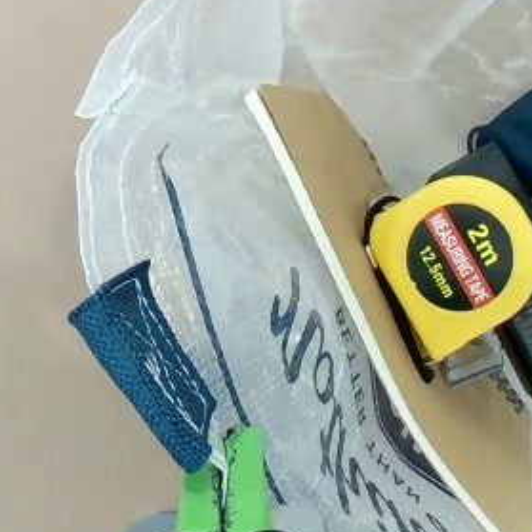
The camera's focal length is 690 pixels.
Q1. Estimate the offset from the camera to the brown card in inches, expressed along x right, y down, z forward.
A1. (3.3, 2.3, 8.9)

Q2. Report the vector from the camera to the yellow tape measure as three numbers in inches, with axes x right, y down, z forward.
A2. (2.4, -0.5, 8.2)

